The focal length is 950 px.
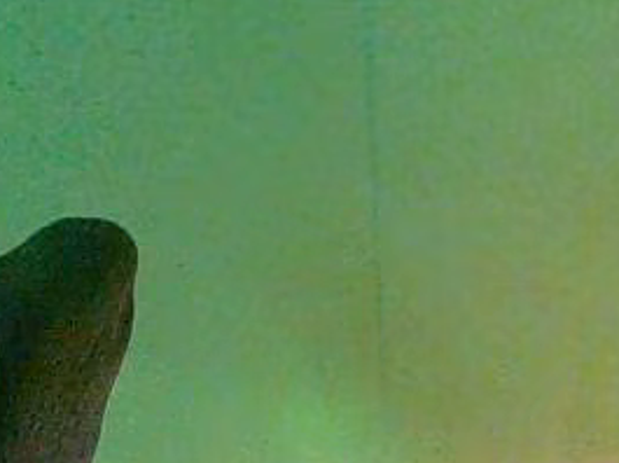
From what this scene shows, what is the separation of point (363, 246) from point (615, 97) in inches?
2.45

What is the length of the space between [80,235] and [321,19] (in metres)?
0.084

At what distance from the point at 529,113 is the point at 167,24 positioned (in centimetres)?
7.0

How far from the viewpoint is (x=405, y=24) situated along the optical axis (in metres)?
0.169

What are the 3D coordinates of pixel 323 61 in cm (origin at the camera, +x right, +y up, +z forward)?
(0.3, 3.2, 17.5)

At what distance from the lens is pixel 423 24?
168 mm

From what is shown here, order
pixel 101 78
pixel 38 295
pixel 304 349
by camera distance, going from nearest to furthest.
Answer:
pixel 38 295
pixel 101 78
pixel 304 349

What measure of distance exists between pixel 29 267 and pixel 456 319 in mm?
145

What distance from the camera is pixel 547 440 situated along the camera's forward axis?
0.250m

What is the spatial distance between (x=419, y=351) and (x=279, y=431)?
50 mm

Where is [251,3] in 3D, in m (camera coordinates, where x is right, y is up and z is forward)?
(-0.011, 0.041, 0.168)

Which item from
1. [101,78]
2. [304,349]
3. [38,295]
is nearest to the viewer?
[38,295]

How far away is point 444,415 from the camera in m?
0.246

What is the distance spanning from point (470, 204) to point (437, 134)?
0.019 meters

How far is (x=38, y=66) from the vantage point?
0.180 meters

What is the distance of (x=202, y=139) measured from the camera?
18.9 centimetres

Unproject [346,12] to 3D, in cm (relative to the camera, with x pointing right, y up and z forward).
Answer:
(0.7, 3.9, 16.8)

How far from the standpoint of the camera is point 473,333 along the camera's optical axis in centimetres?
22.2

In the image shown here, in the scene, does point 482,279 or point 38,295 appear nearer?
point 38,295

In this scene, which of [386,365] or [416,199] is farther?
[386,365]

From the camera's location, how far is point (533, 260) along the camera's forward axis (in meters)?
0.205

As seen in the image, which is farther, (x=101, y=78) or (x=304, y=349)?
(x=304, y=349)

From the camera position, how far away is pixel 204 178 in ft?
0.643
